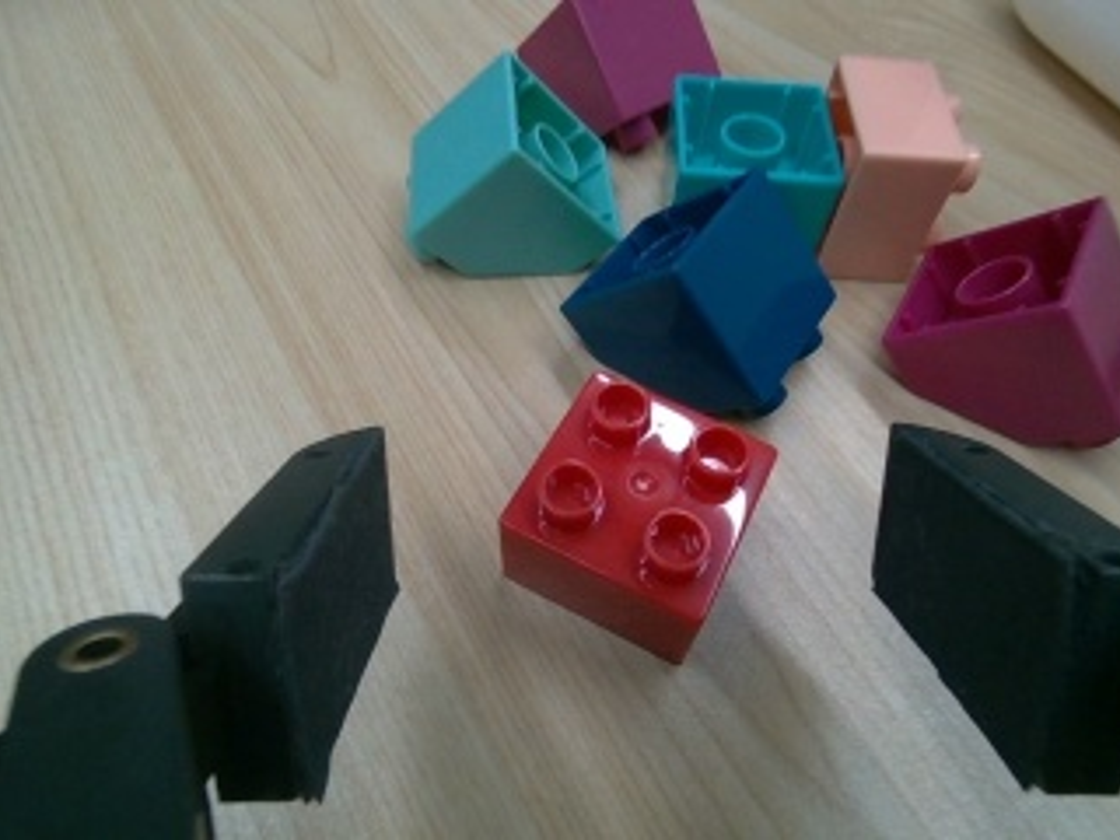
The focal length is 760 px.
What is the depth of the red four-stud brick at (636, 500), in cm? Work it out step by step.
Real size ≈ 3.5 cm
Edge pixels: (581, 613), (684, 406)
Size in pixels = √((684 - 581)² + (613 - 406)²) = 231 px
Distance = focal length · real size / size in pixels = 760 · 3.5 / 231 = 11.5 cm
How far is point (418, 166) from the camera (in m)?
0.153
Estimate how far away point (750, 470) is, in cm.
11.1
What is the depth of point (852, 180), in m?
0.140
